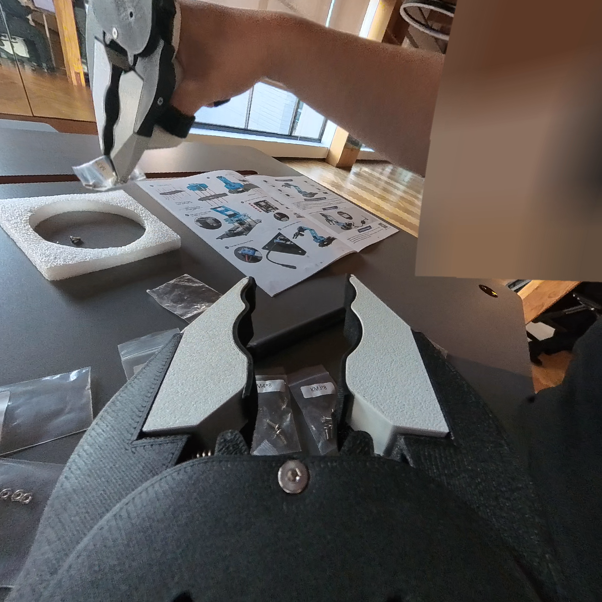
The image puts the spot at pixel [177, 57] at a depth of 8.2 inches.
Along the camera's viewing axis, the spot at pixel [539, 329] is 92.7 inches out.
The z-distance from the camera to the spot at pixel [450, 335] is 12.7 inches.
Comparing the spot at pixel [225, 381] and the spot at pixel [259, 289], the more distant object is the spot at pixel [259, 289].
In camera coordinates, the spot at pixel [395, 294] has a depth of 14.0 inches.
